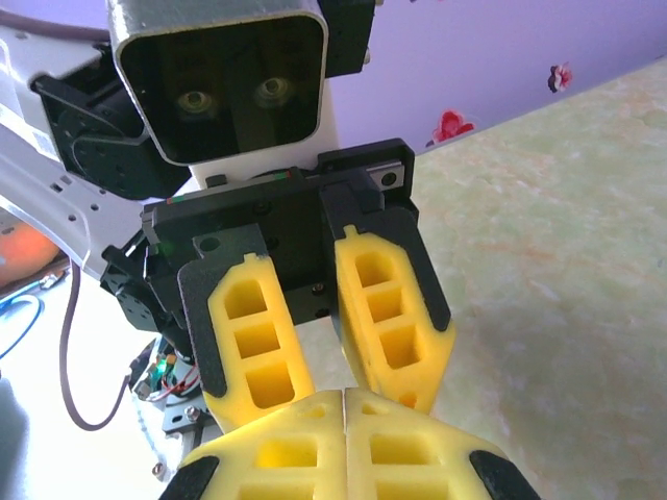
Q: Hey, which is nearer the camera, the spot at pixel column 392, row 198 or the spot at pixel column 376, row 283?
A: The spot at pixel column 376, row 283.
Q: Tell me the distance from the viewpoint to the spot at pixel column 266, row 433. Give it in cm.
A: Approximately 7.1 cm.
Q: Farther one, the spot at pixel column 62, row 298 or the spot at pixel column 595, row 453?
A: The spot at pixel column 62, row 298.
Q: Distance between the spot at pixel column 391, row 316 and the spot at pixel column 62, row 298 please
Give it in cm.
A: Approximately 69.5 cm.
Q: What's the camera's distance to the spot at pixel column 391, row 316? Give it in cm.
A: Approximately 11.9 cm.
